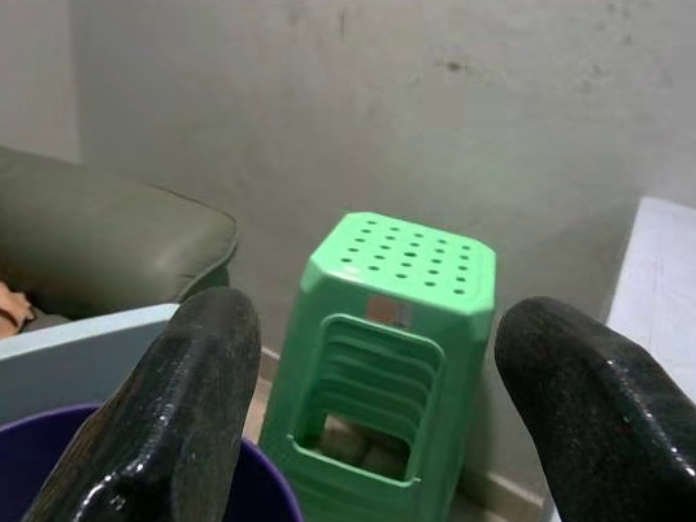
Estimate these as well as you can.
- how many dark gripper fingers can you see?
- two
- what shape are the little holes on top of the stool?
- small and round
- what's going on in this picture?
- two dark gripper fingers reach toward some green plastic stools stacked by a grey wall, with a padded armrest and a purple rim off to the left.
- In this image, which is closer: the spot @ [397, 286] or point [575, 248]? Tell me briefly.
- The spot @ [397, 286], by the look of it.
